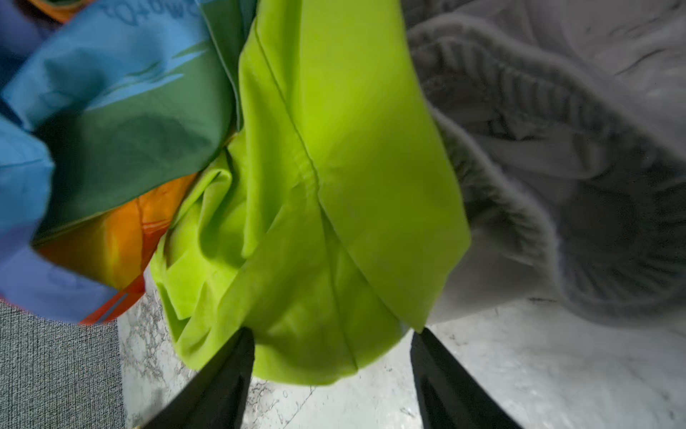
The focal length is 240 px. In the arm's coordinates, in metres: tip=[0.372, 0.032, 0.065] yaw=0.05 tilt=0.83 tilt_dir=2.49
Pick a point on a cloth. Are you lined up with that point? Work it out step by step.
Cloth: at (132, 119)
Where the gripper would land, going straight down: (330, 343)
Offset right in the image ≈ -0.074 m
Offset up in the image ≈ 0.087 m
Image right, in the arm's axes = (cos(yaw), sin(yaw)) = (cos(0.05), sin(0.05)) = (0.999, 0.050)
Image up, in the arm's axes = (-sin(yaw), cos(yaw)) = (-0.050, 0.999)
Move = offset right * image right + offset up * image up = -0.074 * (0.999, 0.050) + 0.087 * (-0.050, 0.999) = (-0.078, 0.083) m
Target = tip + move = (0.372, 0.032) + (-0.078, 0.083) = (0.294, 0.115) m
Length of the move = sqrt((-0.078)^2 + 0.083^2) = 0.114 m
Lined up (within 0.02 m)? 0.114 >= 0.02, so no
